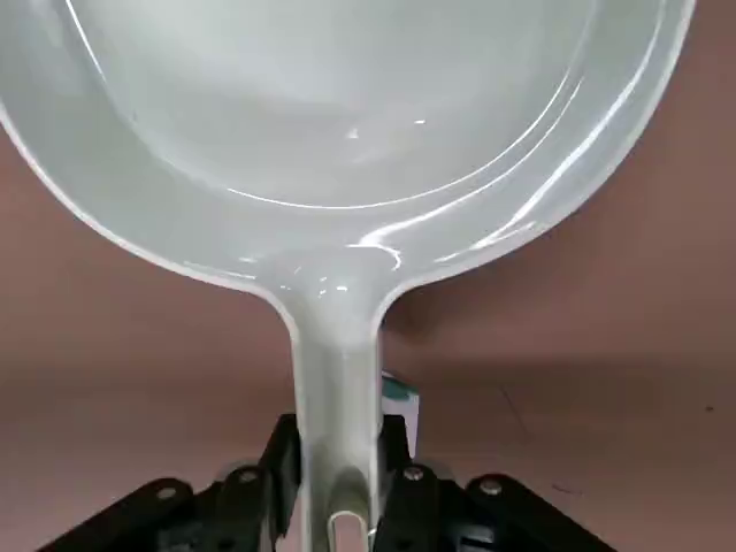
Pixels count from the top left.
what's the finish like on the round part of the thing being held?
it's smooth and glossy, with bright curved streaks of reflected light.
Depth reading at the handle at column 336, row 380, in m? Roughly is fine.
The depth is 0.15m.
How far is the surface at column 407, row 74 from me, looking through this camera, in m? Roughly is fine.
Roughly 0.19m from the viewpoint.
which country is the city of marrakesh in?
marrakesh is in morocco.
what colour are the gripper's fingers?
black
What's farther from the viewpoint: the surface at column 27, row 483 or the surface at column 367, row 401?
The surface at column 27, row 483 lies farther out.
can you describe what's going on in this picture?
a black gripper is holding a shiny, pale pan-like object by its handle, with the round part filling the top of the view. behind it is a plain pinkish-brown surface, and a small white and teal item is partly hidden behind the handle.
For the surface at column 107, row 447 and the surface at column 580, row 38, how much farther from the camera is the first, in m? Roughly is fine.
Something like 0.12m.
